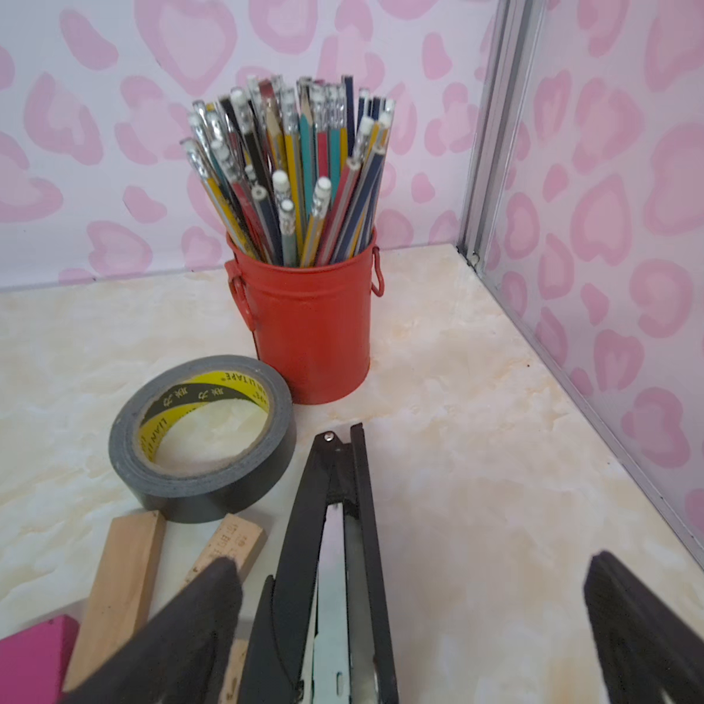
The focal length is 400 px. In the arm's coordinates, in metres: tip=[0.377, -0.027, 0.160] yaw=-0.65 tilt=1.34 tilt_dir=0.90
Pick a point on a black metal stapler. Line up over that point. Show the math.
Black metal stapler: at (317, 517)
Going straight down, the gripper lands: below the picture
Error right in the picture: about -0.046 m
Error up in the picture: about 0.076 m
Picture right, in the arm's axes = (cos(yaw), sin(yaw)) = (cos(-0.65), sin(-0.65)) = (0.796, -0.605)
Picture up, in the arm's axes = (-sin(yaw), cos(yaw)) = (0.605, 0.796)
Move = error right * picture right + error up * picture up = -0.046 * (0.796, -0.605) + 0.076 * (0.605, 0.796) = (0.009, 0.088) m
Target = tip + move = (0.377, -0.027) + (0.009, 0.088) = (0.386, 0.061) m
Distance to move = sqrt(0.009^2 + 0.088^2) = 0.088 m
Lined up to begin with (within 0.02 m)? 0.088 >= 0.02, so no
